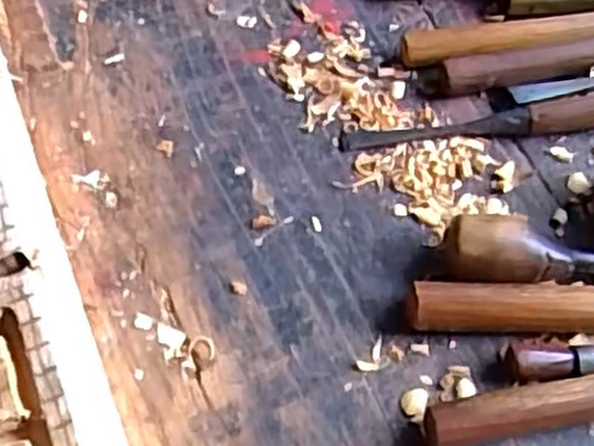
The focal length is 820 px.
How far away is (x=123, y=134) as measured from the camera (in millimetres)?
381

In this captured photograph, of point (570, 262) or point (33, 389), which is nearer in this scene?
point (33, 389)

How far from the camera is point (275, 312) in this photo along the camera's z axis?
338mm

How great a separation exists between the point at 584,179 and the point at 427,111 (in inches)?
3.11

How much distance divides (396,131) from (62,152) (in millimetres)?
150

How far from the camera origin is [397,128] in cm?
38.3

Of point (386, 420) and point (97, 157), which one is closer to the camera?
point (386, 420)

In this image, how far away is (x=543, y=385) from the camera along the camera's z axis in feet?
0.998

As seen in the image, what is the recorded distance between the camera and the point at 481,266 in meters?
0.323

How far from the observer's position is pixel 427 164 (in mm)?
371

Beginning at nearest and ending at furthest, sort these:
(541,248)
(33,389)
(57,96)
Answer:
1. (33,389)
2. (541,248)
3. (57,96)

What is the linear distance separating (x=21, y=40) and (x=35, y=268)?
14.3cm

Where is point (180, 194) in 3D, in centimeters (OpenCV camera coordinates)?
(-5.0, -1.2, 36.3)

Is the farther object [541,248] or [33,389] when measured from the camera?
[541,248]

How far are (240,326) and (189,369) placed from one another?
26 millimetres

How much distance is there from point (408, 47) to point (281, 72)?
0.062 metres

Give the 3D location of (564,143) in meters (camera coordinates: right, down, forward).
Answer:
(0.125, -0.037, 0.376)

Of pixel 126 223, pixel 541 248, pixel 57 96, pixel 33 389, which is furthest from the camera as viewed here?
pixel 57 96

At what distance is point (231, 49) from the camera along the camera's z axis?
1.339 ft

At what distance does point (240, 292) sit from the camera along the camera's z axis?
341 mm

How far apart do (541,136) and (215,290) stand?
166mm

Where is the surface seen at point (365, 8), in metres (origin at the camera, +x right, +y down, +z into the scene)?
(0.035, -0.110, 0.422)

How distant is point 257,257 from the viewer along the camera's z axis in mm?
348
